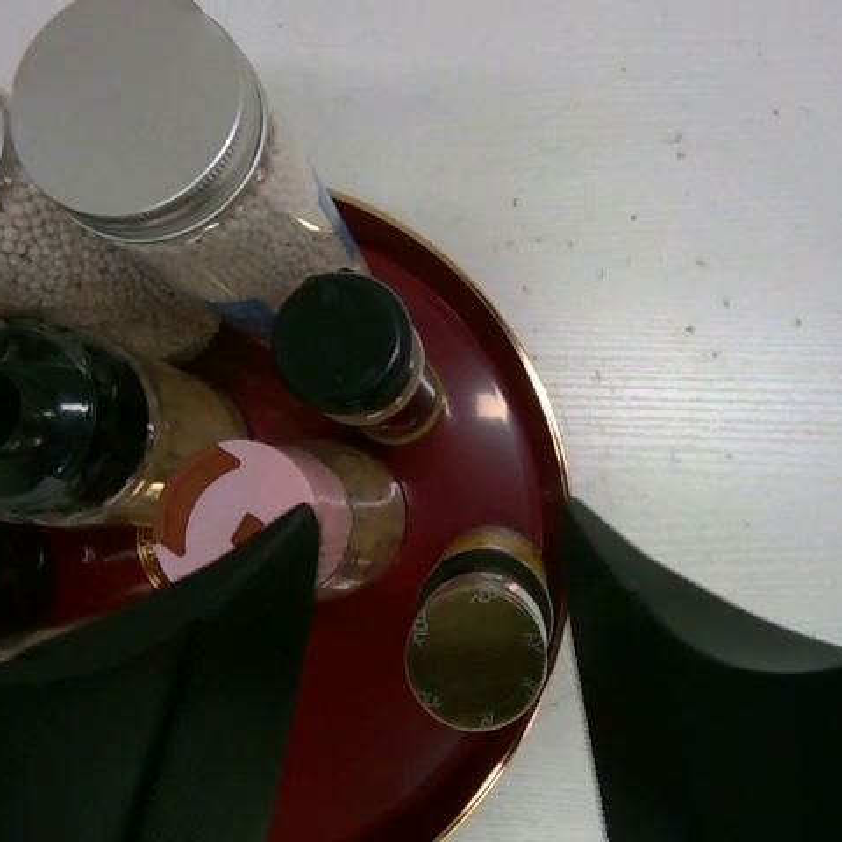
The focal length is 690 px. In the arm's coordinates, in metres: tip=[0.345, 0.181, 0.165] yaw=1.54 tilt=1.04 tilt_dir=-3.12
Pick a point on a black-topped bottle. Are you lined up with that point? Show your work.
Black-topped bottle: at (42, 425)
Where the gripper would land if lowered vertically: (481, 530)
Offset right in the picture ≈ -0.112 m
Offset up in the picture ≈ 0.028 m
Picture right, in the arm's axes = (cos(yaw), sin(yaw)) = (cos(1.54), sin(1.54)) = (0.031, 1.000)
Picture up, in the arm's axes = (-sin(yaw), cos(yaw)) = (-1.000, 0.031)
Move = offset right × picture right + offset up × picture up = -0.112 × (0.031, 1.000) + 0.028 × (-1.000, 0.031) = (-0.031, -0.111) m
Target = tip + move = (0.345, 0.181) + (-0.031, -0.111) = (0.314, 0.070) m
Distance to move = √((-0.031)² + (-0.111)²) = 0.115 m
Lined up (within 0.02 m)? 0.115 ≥ 0.02, so no
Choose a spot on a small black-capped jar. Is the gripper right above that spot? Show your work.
Small black-capped jar: at (346, 346)
Where the gripper would land if lowered vertically: (481, 530)
Offset right in the picture ≈ -0.030 m
Offset up in the picture ≈ 0.049 m
Picture right, in the arm's axes = (cos(yaw), sin(yaw)) = (cos(1.54), sin(1.54)) = (0.031, 1.000)
Picture up, in the arm's axes = (-sin(yaw), cos(yaw)) = (-1.000, 0.031)
Move = offset right × picture right + offset up × picture up = -0.030 × (0.031, 1.000) + 0.049 × (-1.000, 0.031) = (-0.050, -0.028) m
Target = tip + move = (0.345, 0.181) + (-0.050, -0.028) = (0.295, 0.153) m
Distance to move = √((-0.050)² + (-0.028)²) = 0.057 m
Lined up (within 0.02 m)? 0.057 ≥ 0.02, so no
